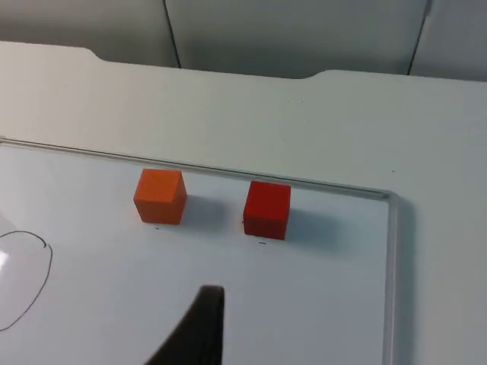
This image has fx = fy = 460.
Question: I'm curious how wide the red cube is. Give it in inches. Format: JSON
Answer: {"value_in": 2.0}

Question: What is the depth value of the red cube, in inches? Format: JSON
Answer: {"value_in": 21.0}

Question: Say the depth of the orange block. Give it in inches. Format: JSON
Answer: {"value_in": 21.7}

